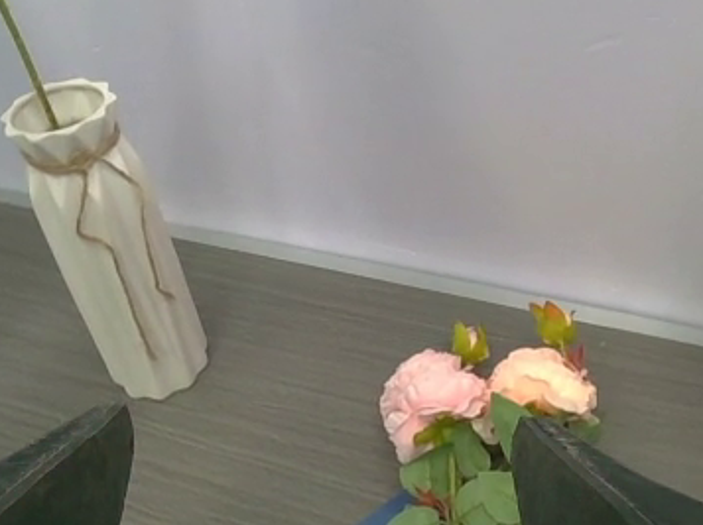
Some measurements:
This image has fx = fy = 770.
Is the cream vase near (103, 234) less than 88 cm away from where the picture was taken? yes
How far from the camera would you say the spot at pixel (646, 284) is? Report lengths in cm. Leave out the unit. 62.4
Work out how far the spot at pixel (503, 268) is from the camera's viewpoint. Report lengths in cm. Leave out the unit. 67.3
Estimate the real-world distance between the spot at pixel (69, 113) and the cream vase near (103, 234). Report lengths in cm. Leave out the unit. 8.3
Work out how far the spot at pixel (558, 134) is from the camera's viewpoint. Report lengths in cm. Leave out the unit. 57.5
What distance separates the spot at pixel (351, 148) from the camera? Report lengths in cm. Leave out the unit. 65.6
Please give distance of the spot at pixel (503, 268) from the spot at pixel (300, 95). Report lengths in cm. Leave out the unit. 22.5
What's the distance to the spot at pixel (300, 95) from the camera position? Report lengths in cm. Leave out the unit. 64.3
